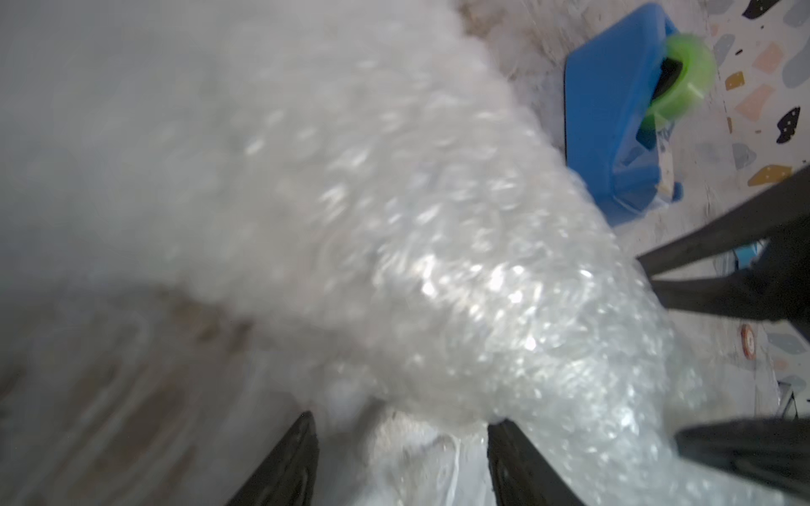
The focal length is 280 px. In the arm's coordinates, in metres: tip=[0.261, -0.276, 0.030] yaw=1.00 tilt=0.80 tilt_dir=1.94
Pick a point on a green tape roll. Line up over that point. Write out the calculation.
Green tape roll: at (687, 49)
Spot straight below the gripper: (375, 407)
Gap right in the image ≈ 0.160 m
Gap up in the image ≈ 0.168 m
Image right, in the arm's axes = (cos(yaw), sin(yaw)) = (cos(1.00), sin(1.00)) = (0.540, 0.841)
Image up, in the arm's axes = (-sin(yaw), cos(yaw)) = (-0.841, 0.540)
Move = gap right × image right + gap up × image up = 0.160 × (0.540, 0.841) + 0.168 × (-0.841, 0.540) = (-0.055, 0.225) m
Goal = tip + move = (0.261, -0.276) + (-0.055, 0.225) = (0.206, -0.051) m
Length of the move = √((-0.055)² + 0.225²) = 0.232 m
Lined up before the move (within 0.02 m)? 0.232 ≥ 0.02, so no
